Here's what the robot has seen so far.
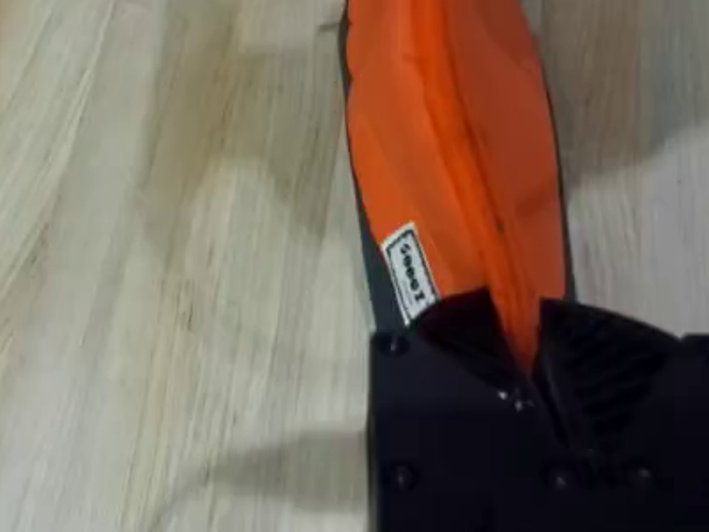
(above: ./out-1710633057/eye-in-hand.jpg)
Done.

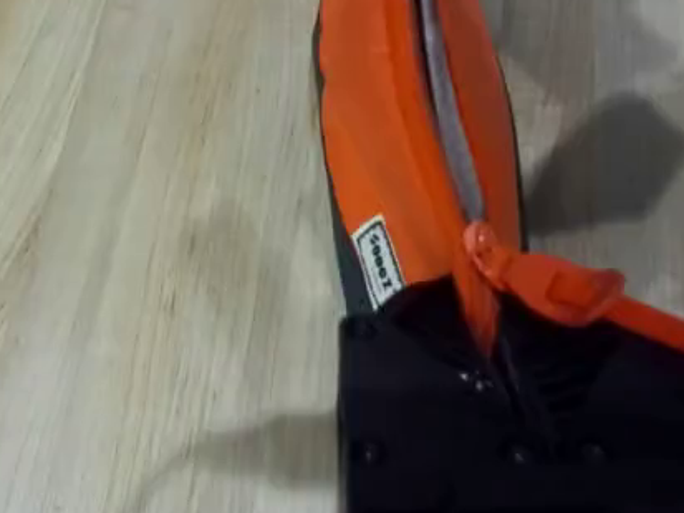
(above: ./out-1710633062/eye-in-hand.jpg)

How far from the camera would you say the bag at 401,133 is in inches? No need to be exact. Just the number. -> 8
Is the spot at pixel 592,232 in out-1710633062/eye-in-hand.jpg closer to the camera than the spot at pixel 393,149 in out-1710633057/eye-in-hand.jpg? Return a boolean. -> false
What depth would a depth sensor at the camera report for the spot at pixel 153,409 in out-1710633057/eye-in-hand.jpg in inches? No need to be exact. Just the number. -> 11
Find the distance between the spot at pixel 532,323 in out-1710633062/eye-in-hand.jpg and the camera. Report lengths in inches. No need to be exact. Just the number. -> 7
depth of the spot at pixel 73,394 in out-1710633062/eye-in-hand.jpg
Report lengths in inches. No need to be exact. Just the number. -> 11
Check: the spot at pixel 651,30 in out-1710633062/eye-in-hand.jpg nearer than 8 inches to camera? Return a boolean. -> false
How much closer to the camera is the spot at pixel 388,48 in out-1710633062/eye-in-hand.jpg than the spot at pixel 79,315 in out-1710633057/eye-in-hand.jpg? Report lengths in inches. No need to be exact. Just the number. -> 4
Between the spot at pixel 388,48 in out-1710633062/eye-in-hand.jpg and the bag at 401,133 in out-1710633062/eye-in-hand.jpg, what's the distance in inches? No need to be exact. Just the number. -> 1
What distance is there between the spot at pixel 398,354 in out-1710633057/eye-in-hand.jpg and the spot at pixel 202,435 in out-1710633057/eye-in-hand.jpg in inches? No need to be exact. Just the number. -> 6
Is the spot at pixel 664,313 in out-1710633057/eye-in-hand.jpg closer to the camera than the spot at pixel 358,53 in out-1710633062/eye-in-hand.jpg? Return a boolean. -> false
